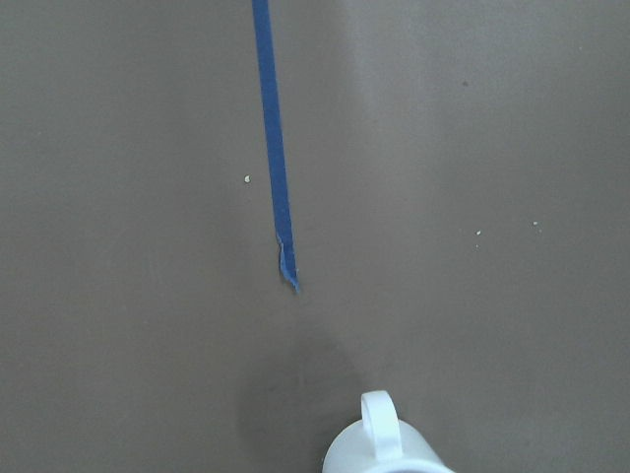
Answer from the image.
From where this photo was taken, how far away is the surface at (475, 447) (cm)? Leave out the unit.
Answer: 26.5
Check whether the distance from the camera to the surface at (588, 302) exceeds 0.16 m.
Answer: Yes
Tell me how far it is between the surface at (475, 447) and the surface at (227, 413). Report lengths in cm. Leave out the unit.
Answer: 14.4
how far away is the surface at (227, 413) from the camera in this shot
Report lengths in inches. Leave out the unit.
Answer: 10.1
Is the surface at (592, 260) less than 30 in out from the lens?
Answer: Yes
